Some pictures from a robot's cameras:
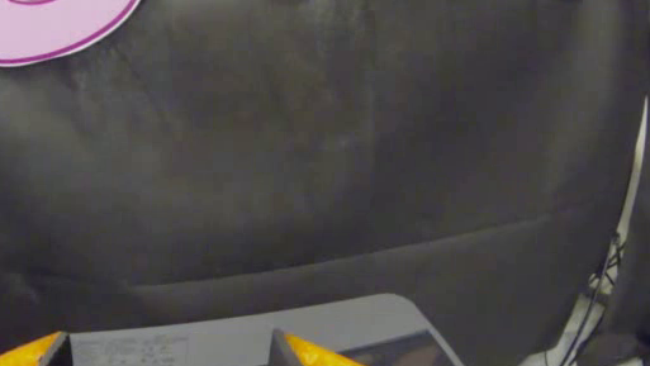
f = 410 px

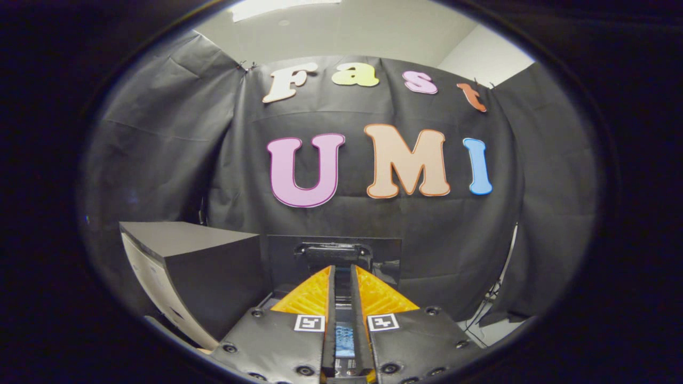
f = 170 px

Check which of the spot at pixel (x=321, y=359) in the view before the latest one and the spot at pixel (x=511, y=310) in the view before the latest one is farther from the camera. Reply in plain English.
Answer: The spot at pixel (x=511, y=310) in the view before the latest one, by depth.
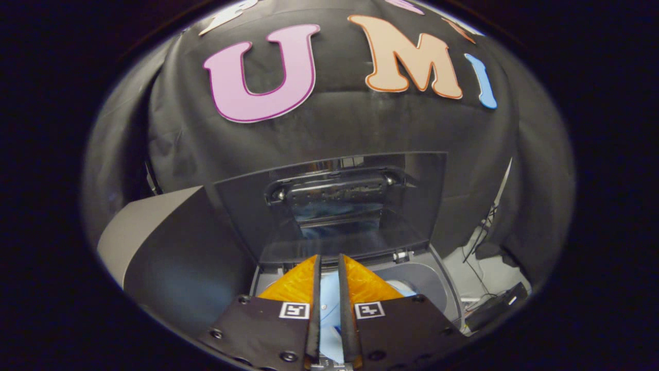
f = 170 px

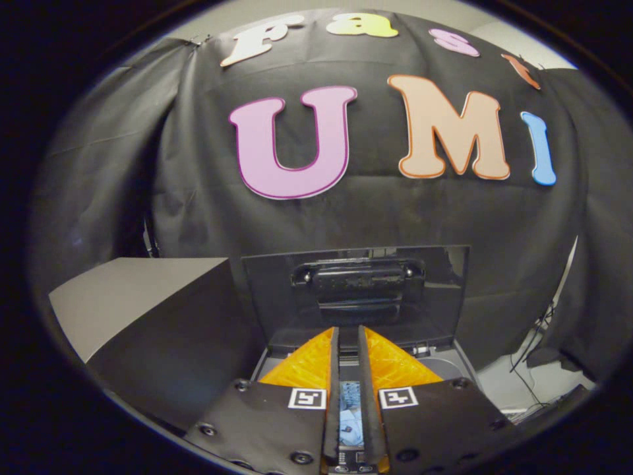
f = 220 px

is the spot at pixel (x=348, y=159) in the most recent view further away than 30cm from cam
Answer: Yes
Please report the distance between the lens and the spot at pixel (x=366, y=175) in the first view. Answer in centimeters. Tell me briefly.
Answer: About 47.9cm from the camera.
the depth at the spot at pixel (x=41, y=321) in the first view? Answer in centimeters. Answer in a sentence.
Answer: The camera is 44.9cm from the spot at pixel (x=41, y=321) in the first view.
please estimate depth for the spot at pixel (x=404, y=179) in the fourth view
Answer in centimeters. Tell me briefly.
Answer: About 41.8cm.
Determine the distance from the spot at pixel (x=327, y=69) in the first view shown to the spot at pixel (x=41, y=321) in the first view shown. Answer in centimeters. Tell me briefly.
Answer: 53.2cm
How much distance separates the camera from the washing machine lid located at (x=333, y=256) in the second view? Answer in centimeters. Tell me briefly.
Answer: 39.2cm, roughly.
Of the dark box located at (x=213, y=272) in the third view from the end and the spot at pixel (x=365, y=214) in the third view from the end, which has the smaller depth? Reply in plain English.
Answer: The dark box located at (x=213, y=272) in the third view from the end.
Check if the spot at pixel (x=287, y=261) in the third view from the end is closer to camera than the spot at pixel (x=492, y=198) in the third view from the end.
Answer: Yes
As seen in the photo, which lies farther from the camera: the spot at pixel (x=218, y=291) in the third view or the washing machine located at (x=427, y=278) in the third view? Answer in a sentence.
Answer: The washing machine located at (x=427, y=278) in the third view is further.
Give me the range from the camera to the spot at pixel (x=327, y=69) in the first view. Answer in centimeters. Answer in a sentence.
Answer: That's 41.8cm.
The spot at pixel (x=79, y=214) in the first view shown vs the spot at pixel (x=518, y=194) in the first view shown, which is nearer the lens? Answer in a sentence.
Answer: The spot at pixel (x=79, y=214) in the first view shown is nearer.
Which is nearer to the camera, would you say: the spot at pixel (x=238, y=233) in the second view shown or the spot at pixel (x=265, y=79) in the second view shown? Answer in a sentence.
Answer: The closer one is the spot at pixel (x=238, y=233) in the second view shown.
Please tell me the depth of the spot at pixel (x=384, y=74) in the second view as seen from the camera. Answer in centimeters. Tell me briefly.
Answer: Close to 62.4cm.
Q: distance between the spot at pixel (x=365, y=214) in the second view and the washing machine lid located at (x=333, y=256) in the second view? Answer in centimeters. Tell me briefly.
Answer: Close to 24.2cm.
